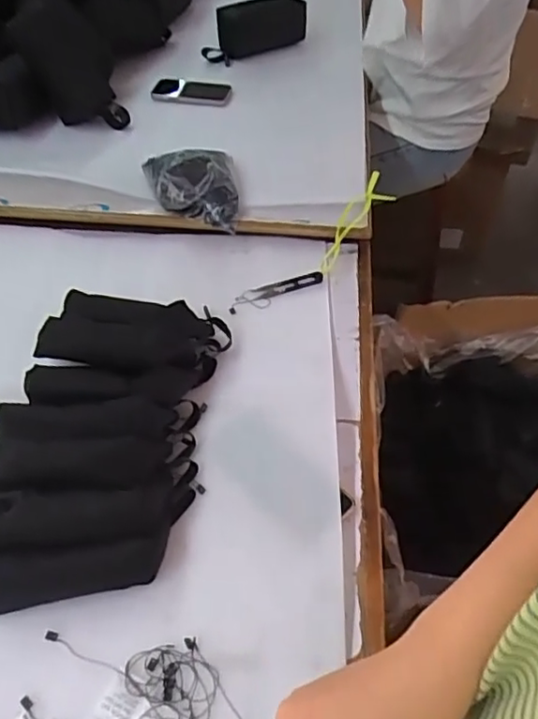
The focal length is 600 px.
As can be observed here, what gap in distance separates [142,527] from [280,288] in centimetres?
41.4

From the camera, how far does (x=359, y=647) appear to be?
0.553 metres

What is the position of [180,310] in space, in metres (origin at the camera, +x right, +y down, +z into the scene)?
(-0.109, -0.061, 0.742)

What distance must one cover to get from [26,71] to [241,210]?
1.453 feet

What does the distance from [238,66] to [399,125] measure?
0.355 metres

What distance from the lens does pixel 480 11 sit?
981 millimetres

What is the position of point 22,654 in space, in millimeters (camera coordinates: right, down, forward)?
(-221, 265, 536)

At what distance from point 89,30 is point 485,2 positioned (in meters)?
0.718

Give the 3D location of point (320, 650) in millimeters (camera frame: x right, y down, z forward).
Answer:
(47, 265, 548)

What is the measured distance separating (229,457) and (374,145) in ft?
2.799

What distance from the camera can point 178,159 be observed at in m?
0.898

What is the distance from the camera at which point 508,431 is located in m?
1.062

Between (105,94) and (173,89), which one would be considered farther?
(173,89)

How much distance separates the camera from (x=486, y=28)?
106.3 centimetres

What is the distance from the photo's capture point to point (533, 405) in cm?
108.6

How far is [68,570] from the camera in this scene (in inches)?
21.74

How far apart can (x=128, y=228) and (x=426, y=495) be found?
63.6 cm

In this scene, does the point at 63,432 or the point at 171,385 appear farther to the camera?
the point at 171,385

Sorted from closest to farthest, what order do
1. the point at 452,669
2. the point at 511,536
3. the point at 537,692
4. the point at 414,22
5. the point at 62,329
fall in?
the point at 537,692 < the point at 452,669 < the point at 511,536 < the point at 62,329 < the point at 414,22

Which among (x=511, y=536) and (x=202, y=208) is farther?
(x=202, y=208)

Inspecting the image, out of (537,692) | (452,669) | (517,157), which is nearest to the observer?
(537,692)

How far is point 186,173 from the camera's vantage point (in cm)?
88.2

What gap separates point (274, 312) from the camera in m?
0.836
